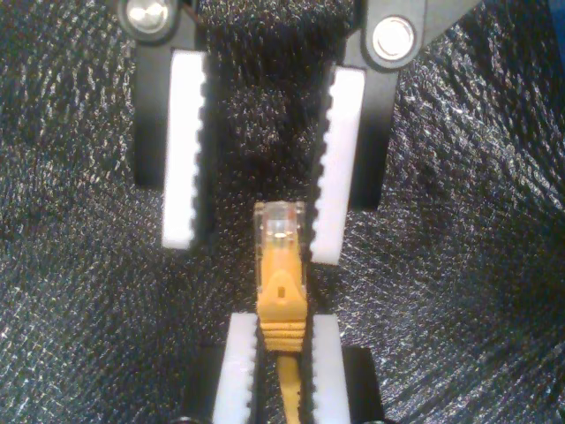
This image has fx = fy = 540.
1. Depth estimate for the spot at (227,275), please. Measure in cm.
It's about 41.0 cm away.
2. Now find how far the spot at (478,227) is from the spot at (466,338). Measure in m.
Looks like 0.084 m.
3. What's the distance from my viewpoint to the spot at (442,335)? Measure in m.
The depth is 0.404 m.
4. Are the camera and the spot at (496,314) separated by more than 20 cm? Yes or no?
Yes.
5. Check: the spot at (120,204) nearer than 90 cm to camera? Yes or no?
Yes.
